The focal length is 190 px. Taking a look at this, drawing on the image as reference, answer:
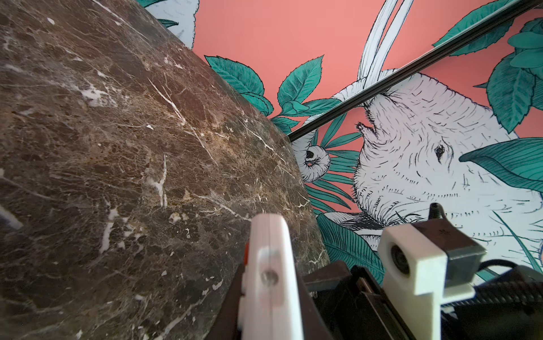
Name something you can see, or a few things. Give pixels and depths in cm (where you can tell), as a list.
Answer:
- worktop (117, 147): 21.6 cm
- remote control (272, 265)

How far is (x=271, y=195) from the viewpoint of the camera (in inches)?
19.54

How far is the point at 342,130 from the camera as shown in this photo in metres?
0.849

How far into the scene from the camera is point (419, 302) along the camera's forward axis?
132 mm

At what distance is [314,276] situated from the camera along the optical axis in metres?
0.178

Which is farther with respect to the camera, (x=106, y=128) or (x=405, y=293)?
(x=106, y=128)

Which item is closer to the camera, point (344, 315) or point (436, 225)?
point (436, 225)

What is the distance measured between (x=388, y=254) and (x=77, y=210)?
258mm

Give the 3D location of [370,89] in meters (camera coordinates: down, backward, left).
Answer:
(-0.294, -0.804, -0.442)

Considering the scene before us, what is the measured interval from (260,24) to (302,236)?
55.5cm

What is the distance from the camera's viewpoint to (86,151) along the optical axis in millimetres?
190

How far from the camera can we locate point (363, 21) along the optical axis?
1.828ft

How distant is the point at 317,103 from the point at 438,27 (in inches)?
17.52

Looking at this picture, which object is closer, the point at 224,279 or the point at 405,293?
the point at 405,293

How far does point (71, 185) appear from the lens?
0.558 ft

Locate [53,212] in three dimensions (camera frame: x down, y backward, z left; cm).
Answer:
(3.7, -15.4, 17.2)

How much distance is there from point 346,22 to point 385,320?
0.648 m

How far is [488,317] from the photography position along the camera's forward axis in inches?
5.77
